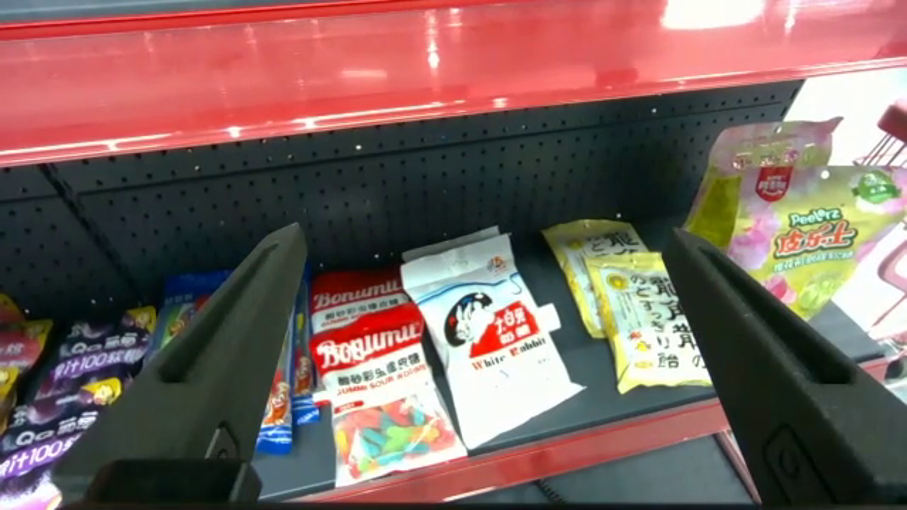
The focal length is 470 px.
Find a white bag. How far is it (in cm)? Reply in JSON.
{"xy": [489, 333], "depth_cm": 51.7}
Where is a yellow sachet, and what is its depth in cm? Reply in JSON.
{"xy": [645, 319], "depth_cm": 54.7}
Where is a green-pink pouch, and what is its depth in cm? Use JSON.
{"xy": [808, 211], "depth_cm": 48.2}
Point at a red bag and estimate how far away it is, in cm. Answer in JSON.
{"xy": [369, 340], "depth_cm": 49.9}
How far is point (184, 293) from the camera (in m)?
0.560
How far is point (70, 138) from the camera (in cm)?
14.9
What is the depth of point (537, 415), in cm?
49.1
